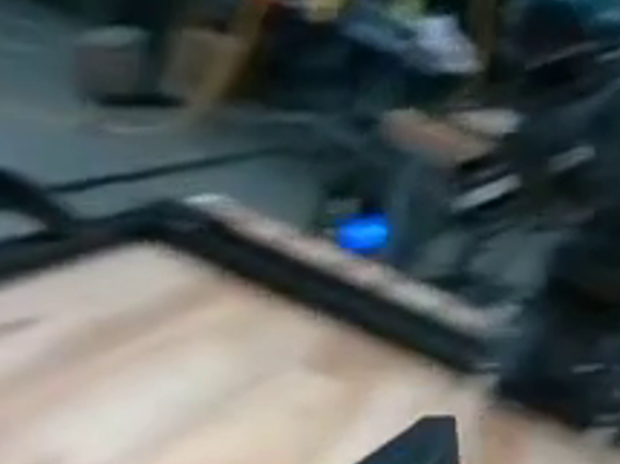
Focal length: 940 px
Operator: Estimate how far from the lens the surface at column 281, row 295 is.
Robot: 83.2 cm
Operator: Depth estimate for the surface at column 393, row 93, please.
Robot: 439.7 cm
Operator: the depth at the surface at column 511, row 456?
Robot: 67.0 cm
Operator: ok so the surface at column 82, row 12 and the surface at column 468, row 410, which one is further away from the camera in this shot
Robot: the surface at column 82, row 12
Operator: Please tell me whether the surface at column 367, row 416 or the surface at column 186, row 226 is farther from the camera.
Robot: the surface at column 186, row 226
